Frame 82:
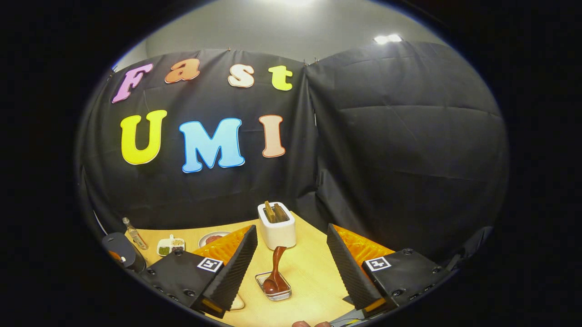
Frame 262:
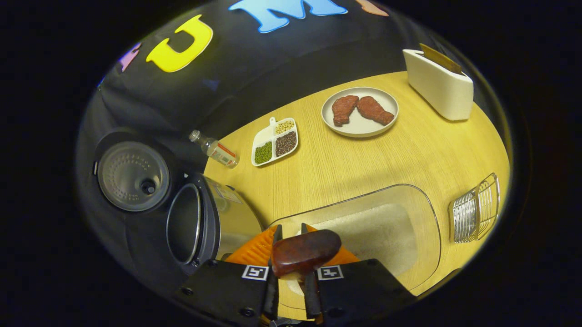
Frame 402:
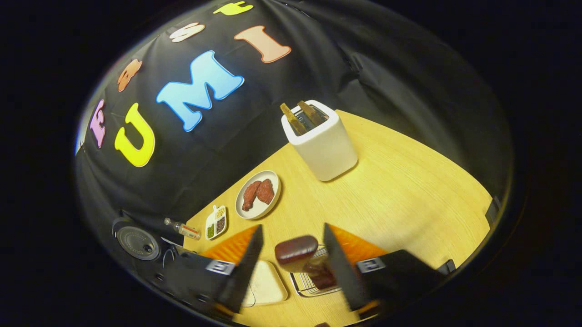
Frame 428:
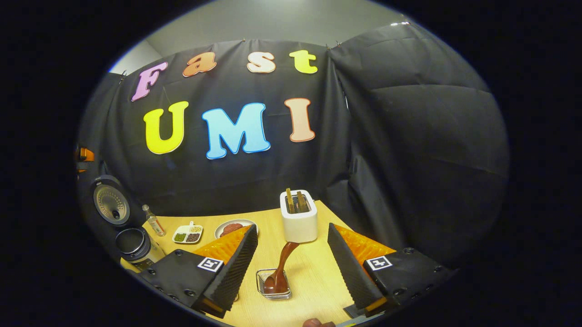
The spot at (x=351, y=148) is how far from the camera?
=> 95.4 cm
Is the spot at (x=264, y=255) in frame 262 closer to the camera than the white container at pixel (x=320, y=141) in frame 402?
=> Yes
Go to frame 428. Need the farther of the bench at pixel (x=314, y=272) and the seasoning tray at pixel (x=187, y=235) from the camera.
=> The seasoning tray
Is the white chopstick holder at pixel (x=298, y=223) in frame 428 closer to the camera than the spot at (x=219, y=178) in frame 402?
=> Yes
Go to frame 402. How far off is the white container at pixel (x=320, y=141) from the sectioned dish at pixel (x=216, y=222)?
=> 54.1 cm
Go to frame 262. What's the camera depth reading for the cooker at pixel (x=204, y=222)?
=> 18.6 cm
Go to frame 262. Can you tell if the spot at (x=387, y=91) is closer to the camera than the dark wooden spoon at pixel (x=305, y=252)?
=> No
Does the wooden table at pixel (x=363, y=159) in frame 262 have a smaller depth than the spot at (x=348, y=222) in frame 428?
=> Yes
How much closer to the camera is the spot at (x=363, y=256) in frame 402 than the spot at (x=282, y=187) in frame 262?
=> 27.5 cm
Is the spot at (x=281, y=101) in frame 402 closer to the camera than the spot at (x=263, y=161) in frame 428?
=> Yes
